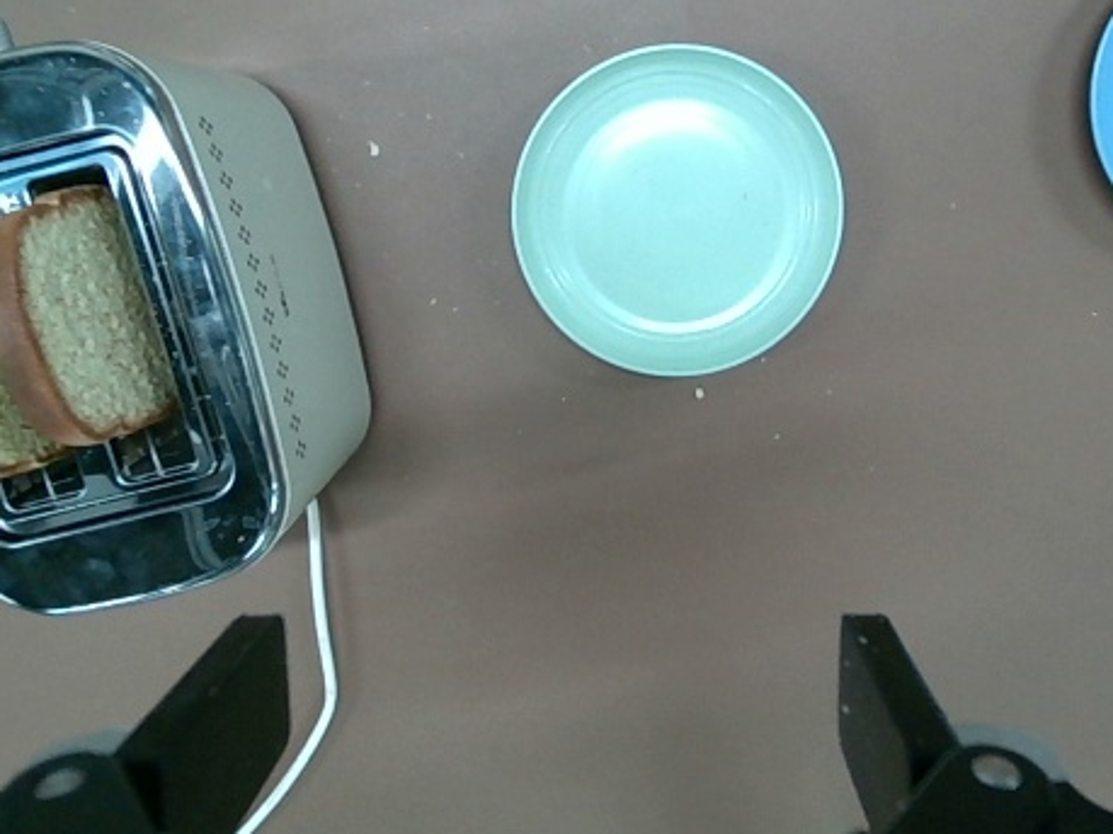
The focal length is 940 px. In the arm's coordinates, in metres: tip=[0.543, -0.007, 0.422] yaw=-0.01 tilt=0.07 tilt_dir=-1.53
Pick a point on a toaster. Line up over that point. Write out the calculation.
Toaster: at (163, 510)
Going straight down, the gripper lands at: (607, 275)
Offset right in the image: about -0.198 m
Offset up in the image: about -0.076 m
Image right, in the arm's axes = (cos(yaw), sin(yaw)) = (cos(-0.01), sin(-0.01)) = (1.000, -0.010)
Image up, in the arm's axes = (-sin(yaw), cos(yaw)) = (0.010, 1.000)
Move = offset right * image right + offset up * image up = -0.198 * (1.000, -0.010) + (-0.076) * (0.010, 1.000) = (-0.199, -0.074) m
New position = tip + move = (0.543, -0.007) + (-0.199, -0.074) = (0.344, -0.081) m
Length of the move = sqrt((-0.199)^2 + (-0.074)^2) = 0.212 m
Lined up before the move (within 0.02 m)? 0.212 >= 0.02, so no
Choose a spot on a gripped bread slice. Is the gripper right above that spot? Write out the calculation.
Gripped bread slice: at (66, 304)
Going straight down, the gripper lands at: (607, 275)
Offset right in the image: about -0.216 m
Offset up in the image: about 0.023 m (measured in the arm's xy plane; from this camera angle, the point appears below the landing spot)
Image right, in the arm's axes = (cos(yaw), sin(yaw)) = (cos(-0.01), sin(-0.01)) = (1.000, -0.010)
Image up, in the arm's axes = (-sin(yaw), cos(yaw)) = (0.010, 1.000)
Move = offset right * image right + offset up * image up = -0.216 * (1.000, -0.010) + 0.023 * (0.010, 1.000) = (-0.216, 0.025) m
New position = tip + move = (0.543, -0.007) + (-0.216, 0.025) = (0.327, 0.018) m
Length of the move = sqrt((-0.216)^2 + 0.025^2) = 0.217 m
Lined up (within 0.02 m)? 0.217 >= 0.02, so no
